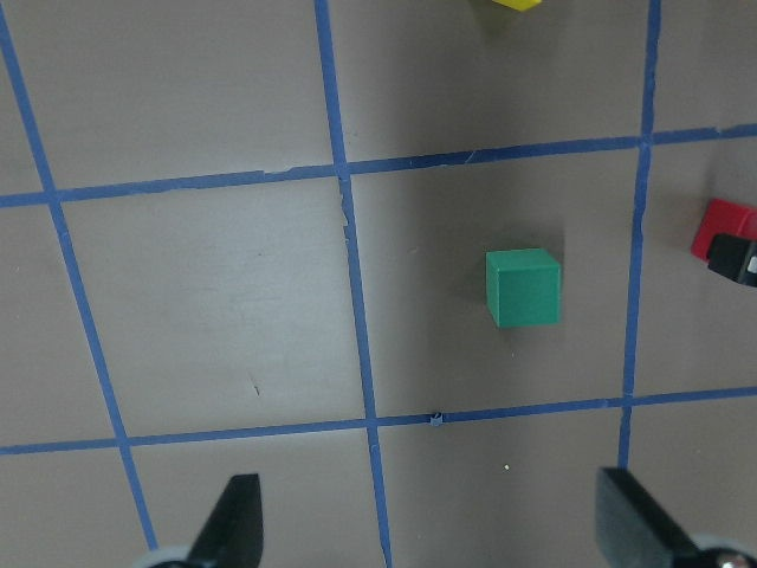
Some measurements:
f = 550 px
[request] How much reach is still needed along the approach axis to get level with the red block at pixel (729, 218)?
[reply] 27.7 cm
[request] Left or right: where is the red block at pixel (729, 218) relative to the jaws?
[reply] right
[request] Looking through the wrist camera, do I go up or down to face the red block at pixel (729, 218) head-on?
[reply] up
